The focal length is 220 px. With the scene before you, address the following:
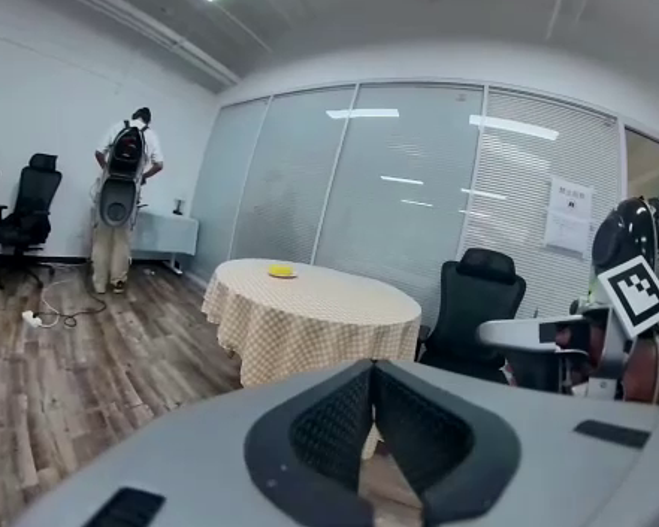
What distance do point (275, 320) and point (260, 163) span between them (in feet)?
6.565

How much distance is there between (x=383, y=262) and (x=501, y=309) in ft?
2.731

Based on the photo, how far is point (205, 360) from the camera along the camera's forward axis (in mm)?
1392

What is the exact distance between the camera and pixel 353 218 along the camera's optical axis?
1687 mm

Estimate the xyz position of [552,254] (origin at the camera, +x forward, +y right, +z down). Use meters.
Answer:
(0.993, 1.360, -0.039)

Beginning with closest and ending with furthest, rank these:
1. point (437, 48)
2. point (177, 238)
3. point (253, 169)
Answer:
1. point (437, 48)
2. point (253, 169)
3. point (177, 238)

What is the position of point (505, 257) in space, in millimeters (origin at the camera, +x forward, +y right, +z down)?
(1025, 974, -24)

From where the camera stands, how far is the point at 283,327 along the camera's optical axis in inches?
26.25

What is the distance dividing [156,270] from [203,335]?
171.0cm

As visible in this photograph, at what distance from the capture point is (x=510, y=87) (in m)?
1.028

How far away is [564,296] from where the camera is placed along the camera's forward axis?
95.1 cm

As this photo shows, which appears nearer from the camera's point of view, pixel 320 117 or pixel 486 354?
pixel 486 354

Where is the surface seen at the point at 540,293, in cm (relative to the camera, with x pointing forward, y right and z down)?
(103.6, 128.9, 20.7)

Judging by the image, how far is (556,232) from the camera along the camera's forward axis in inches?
38.16

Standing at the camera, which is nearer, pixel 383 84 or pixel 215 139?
pixel 383 84

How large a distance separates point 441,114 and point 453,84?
0.985 ft

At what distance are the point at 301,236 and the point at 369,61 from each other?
172.1 centimetres

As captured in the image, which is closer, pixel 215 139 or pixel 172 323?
pixel 172 323

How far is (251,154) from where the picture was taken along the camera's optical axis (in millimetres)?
2257

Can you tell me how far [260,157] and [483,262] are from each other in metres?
2.217

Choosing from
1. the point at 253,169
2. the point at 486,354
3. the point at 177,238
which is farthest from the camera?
the point at 177,238

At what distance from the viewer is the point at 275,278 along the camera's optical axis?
101.8 centimetres

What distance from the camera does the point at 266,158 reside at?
7.027ft
